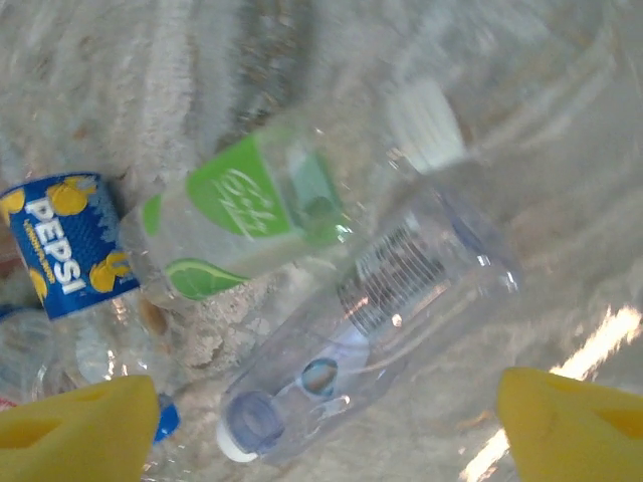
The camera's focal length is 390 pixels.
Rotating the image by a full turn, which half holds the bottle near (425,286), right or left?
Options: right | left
right
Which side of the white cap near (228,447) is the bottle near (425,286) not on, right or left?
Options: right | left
left
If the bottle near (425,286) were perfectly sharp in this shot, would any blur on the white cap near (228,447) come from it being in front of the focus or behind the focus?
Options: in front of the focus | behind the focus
behind the focus
